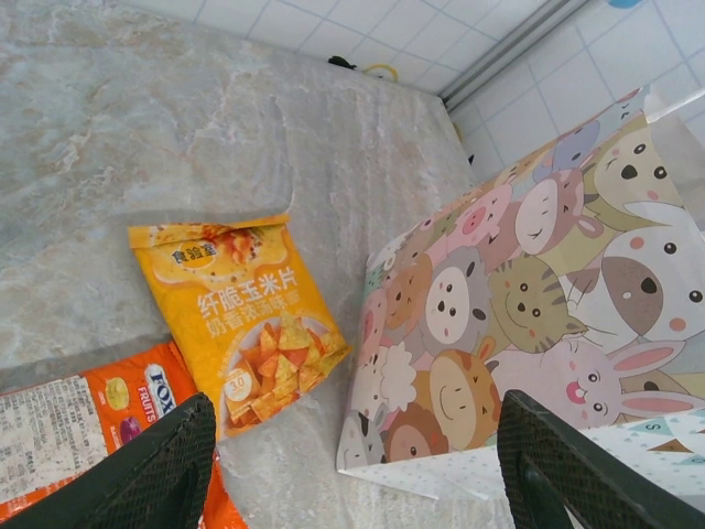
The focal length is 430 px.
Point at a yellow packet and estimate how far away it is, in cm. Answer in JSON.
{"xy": [258, 336], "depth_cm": 30.3}
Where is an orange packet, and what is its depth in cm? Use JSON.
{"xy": [67, 423], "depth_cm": 21.3}
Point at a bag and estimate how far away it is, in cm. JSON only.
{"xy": [552, 285], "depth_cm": 21.5}
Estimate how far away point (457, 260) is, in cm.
27.8
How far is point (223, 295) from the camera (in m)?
0.302
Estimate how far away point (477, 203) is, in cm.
29.8
